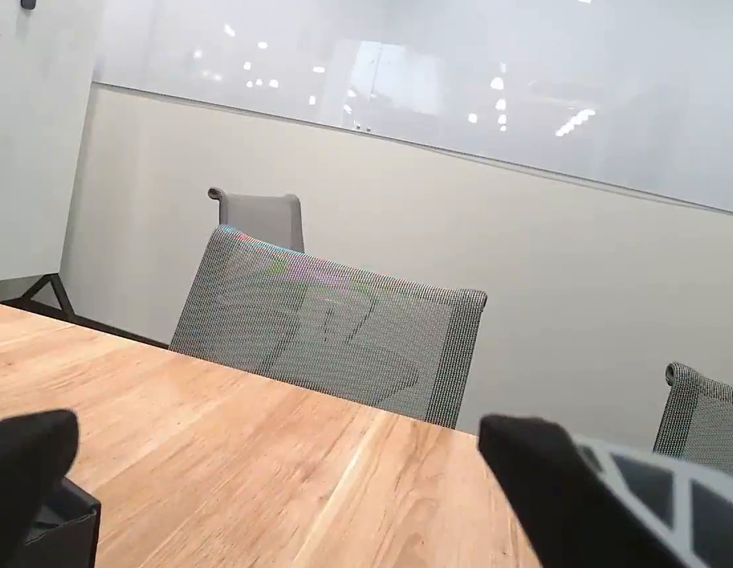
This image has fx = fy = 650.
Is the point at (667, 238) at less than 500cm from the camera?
yes

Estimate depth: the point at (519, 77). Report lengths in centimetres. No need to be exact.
About 245cm from the camera.

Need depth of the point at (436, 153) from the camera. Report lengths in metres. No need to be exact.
2.54m.

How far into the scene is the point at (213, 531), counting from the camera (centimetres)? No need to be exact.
50cm, roughly.

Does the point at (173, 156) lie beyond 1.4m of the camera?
yes

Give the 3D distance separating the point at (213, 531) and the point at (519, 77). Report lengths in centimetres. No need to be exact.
Roughly 229cm.

